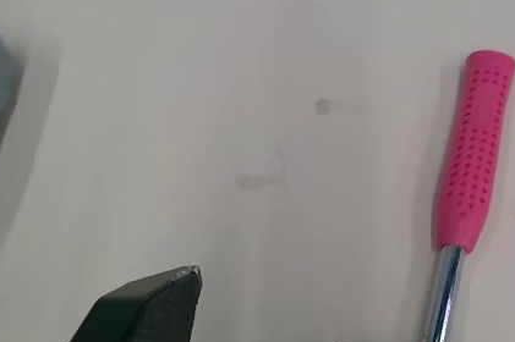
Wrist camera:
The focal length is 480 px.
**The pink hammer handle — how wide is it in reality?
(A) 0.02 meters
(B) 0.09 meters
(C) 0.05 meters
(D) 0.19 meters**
(A)

